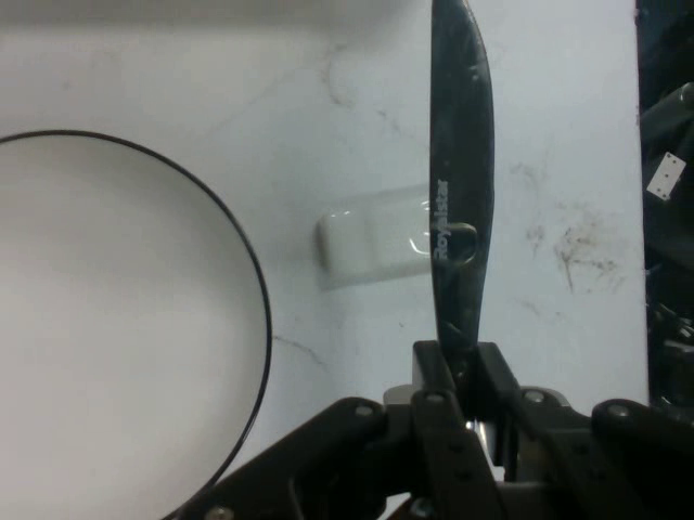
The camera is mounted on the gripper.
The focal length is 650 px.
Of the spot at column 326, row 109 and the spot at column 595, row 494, the spot at column 326, row 109 is lower.
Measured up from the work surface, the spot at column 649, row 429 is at 0.187m.
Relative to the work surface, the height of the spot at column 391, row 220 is 0.015m.
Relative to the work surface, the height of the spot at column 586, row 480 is 0.212m.
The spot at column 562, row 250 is 0.000m above the work surface.
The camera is 0.312m above the work surface.
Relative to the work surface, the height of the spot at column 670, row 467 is 0.193m.
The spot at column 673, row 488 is 0.193m above the work surface.
